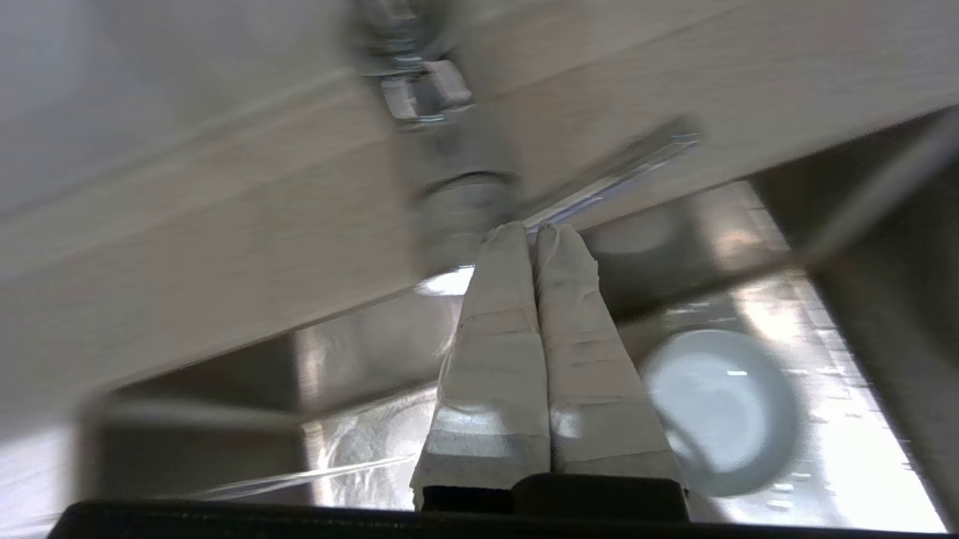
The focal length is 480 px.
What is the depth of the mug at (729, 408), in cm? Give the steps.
Physical span ~ 12.4 cm
Opposite edges: (693, 330), (766, 485)
Apparent span = sqrt((766 - 693)**2 + (485 - 330)**2) = 171 px
Distance = focal length * physical span / apparent span = 480 * 12.4 / 171 = 34.8 cm
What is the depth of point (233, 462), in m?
0.349
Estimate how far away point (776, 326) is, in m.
0.387
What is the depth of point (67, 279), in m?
0.313
